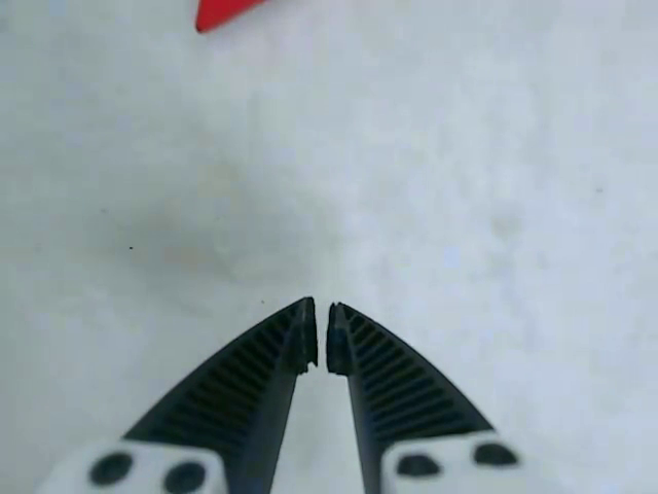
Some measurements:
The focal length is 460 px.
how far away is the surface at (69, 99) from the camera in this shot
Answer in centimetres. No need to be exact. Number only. 11
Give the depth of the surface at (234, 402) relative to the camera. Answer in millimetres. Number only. 91
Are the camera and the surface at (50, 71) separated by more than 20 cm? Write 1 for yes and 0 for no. 0
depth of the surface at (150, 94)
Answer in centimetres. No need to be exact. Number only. 11
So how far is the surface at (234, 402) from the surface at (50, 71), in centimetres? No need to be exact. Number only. 9
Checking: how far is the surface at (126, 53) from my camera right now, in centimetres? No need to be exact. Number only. 10
